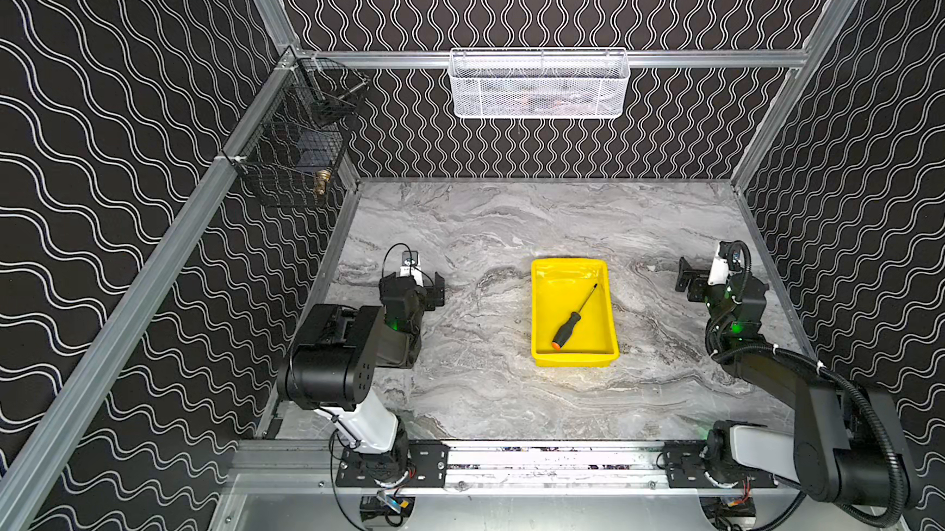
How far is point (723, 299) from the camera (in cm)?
71.8
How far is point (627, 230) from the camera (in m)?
1.12
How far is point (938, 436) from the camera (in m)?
0.64
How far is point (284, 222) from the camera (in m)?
0.92
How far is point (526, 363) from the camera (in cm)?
88.3
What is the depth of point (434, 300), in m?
0.89
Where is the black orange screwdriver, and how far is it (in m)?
(563, 334), 0.901 m
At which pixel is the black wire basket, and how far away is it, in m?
(293, 155), 0.953 m
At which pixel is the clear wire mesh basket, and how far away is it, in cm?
(511, 77), 60.8 cm
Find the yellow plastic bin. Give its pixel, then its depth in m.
(572, 319), 0.933 m
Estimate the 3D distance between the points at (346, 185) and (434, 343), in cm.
61.3
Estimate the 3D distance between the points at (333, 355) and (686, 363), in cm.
71.9
